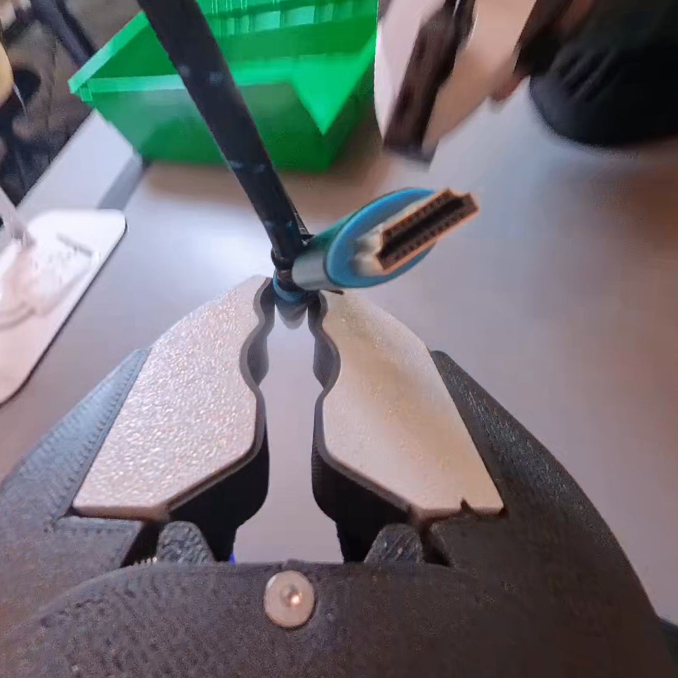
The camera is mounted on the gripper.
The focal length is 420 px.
[request] From the camera, how far is the grey table seen at (550, 326)? Answer in a sentence.
[reply] In camera coordinates, the grey table seen at (550, 326) has a depth of 26.4 cm.
[request] What distance is the spot at pixel (353, 566) from the camera at? Answer in a sentence.
[reply] The camera's distance to the spot at pixel (353, 566) comes out to 5.6 cm.
[request] What's the depth to the spot at pixel (226, 231)? Answer in a sentence.
[reply] The distance from the camera to the spot at pixel (226, 231) is 37.5 cm.
[request] What's the distance to the plug seen at (388, 237) from the camera position? Answer in a sentence.
[reply] From the viewpoint of this photo, the plug seen at (388, 237) is 7.4 cm away.
